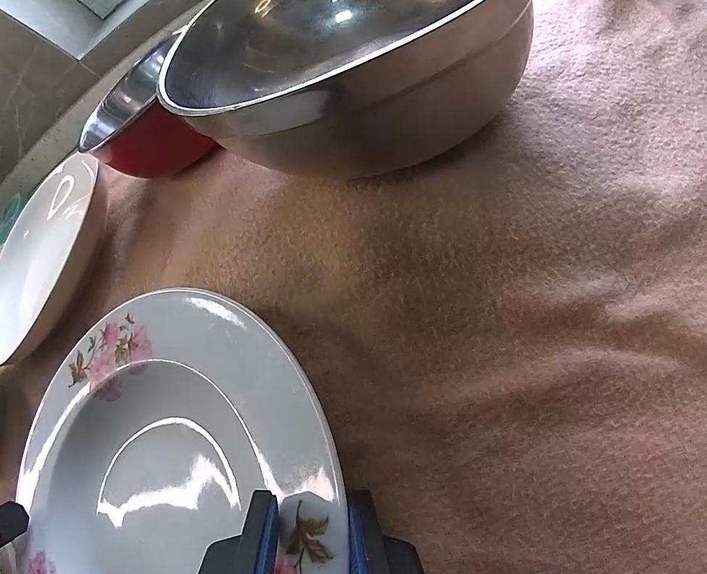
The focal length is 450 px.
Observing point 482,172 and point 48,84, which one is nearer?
point 482,172

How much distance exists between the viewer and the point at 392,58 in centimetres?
10.0

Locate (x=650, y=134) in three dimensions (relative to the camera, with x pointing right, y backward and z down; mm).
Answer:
(114, -138, -66)

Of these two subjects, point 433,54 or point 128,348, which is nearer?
point 433,54

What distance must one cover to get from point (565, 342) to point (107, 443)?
198mm

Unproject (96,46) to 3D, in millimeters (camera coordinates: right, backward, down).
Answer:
(-266, -386, -288)

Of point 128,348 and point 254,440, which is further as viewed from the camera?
point 128,348

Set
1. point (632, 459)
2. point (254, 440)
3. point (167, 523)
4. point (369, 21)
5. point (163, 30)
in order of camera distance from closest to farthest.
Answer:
point (632, 459) → point (254, 440) → point (167, 523) → point (369, 21) → point (163, 30)

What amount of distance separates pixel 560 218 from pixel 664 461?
84mm

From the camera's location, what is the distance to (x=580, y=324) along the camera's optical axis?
12.5cm

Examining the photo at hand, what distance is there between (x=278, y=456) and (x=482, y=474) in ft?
0.20

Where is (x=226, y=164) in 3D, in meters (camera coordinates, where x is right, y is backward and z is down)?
(-0.066, -0.229, -0.068)

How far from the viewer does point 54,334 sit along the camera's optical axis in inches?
10.05

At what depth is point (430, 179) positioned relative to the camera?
0.17 m

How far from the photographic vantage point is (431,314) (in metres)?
0.14

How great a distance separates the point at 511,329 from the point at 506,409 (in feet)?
0.08

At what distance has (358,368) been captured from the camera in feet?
0.48

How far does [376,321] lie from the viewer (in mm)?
152

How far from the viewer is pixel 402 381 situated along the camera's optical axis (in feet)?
0.46

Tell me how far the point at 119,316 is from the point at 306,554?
0.460 feet

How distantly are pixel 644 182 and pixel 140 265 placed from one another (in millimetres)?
243

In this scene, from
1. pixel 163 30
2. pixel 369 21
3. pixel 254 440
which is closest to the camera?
pixel 254 440

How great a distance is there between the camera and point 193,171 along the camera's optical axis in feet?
0.79
